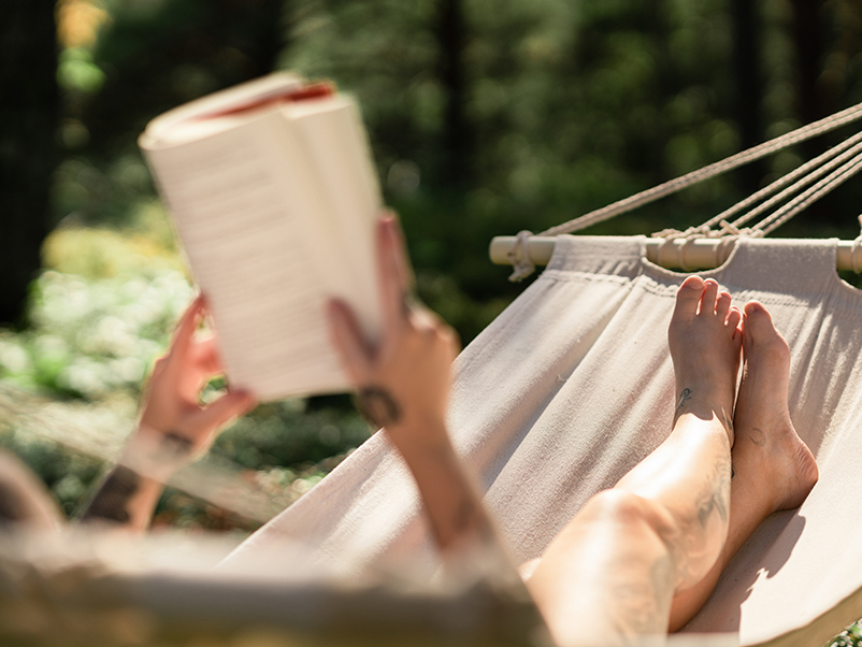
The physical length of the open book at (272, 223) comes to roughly 20.0 cm.
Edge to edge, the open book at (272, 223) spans 12.6 cm.
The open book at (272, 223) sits 84.2 cm from the camera.
